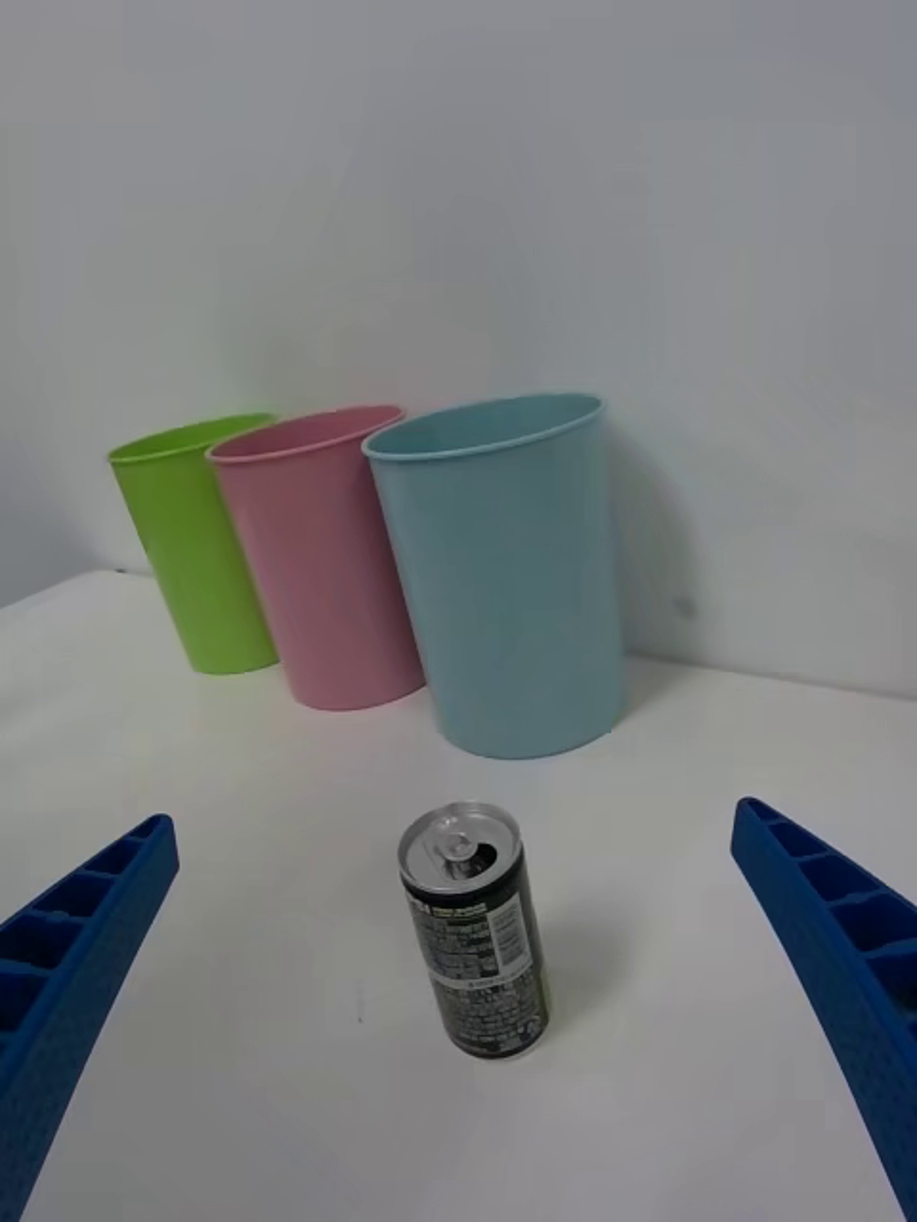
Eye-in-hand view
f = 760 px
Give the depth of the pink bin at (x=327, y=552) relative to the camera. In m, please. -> 0.568 meters
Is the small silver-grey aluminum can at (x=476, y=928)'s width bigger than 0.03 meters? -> yes
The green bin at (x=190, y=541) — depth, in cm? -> 67.7 centimeters
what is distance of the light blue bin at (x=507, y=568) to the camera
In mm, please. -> 463 millimeters
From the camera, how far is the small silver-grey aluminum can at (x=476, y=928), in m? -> 0.295 meters
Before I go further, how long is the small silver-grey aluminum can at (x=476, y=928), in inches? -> 4.5 inches
